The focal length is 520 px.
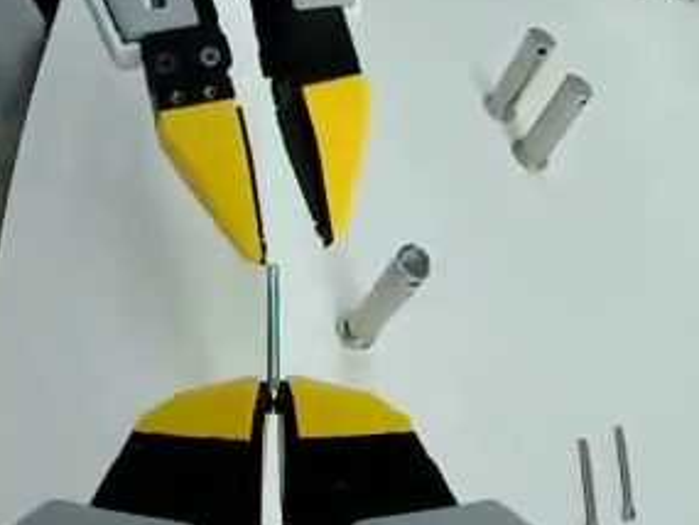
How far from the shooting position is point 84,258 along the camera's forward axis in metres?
0.200

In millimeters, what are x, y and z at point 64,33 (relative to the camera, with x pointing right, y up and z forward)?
(-172, 136, 260)

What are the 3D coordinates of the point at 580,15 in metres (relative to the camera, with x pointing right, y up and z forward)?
(0.257, 0.240, 0.470)

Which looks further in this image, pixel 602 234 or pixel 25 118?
pixel 602 234

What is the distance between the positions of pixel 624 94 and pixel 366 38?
25.2 centimetres

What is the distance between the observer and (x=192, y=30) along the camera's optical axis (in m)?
0.119

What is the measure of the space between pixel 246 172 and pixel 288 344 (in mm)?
99

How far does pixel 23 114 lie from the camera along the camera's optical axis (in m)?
0.246

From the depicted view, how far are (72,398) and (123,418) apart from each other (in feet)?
0.069

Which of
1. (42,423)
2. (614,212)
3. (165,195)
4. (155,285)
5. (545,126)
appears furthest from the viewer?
(614,212)

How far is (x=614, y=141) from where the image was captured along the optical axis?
361 mm

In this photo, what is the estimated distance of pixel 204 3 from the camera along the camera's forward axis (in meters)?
0.122

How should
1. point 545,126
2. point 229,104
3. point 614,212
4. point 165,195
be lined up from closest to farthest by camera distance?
1. point 229,104
2. point 165,195
3. point 545,126
4. point 614,212

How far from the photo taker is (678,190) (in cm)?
35.8

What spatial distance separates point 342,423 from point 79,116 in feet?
0.719

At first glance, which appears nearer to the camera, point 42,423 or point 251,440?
point 251,440

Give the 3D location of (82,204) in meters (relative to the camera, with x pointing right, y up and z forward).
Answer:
(-0.120, 0.023, 0.212)

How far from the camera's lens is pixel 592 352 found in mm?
254

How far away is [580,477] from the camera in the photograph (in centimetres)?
21.7

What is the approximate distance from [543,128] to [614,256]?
0.091 m

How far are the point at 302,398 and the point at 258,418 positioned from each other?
0.043 ft

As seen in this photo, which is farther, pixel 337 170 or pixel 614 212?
pixel 614 212

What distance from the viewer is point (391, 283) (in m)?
0.178
